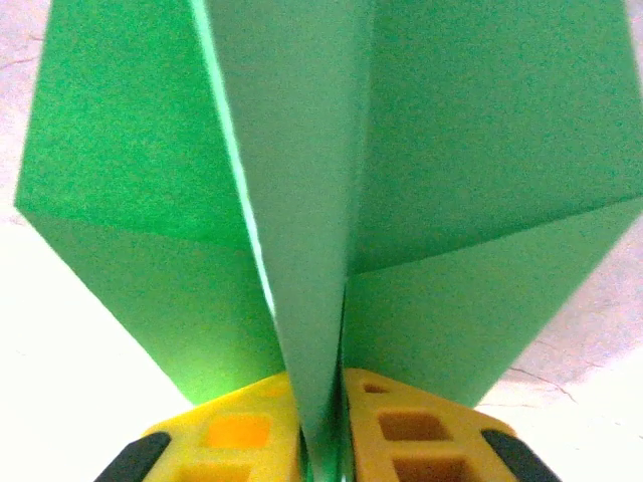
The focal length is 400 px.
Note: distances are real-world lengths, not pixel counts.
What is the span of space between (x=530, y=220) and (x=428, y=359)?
0.122 feet

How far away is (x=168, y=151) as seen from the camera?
83 millimetres

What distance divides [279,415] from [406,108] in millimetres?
61

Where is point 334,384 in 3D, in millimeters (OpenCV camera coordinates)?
(3, 29, 79)

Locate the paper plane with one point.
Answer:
(300, 200)

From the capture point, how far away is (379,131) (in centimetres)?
7.6

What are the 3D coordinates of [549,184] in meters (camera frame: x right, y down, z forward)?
(0.047, -0.012, 0.079)

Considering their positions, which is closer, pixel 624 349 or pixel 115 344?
pixel 624 349

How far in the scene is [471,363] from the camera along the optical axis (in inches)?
3.51

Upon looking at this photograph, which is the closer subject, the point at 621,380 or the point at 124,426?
the point at 621,380

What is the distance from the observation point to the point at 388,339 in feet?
0.29

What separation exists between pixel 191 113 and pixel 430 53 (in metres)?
0.05

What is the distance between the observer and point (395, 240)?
83 millimetres

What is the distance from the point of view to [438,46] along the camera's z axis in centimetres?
7.2

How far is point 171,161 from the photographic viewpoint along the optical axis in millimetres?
84

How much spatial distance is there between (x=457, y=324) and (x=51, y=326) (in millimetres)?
119

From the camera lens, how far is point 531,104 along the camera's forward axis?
0.07m

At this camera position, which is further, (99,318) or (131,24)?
(99,318)
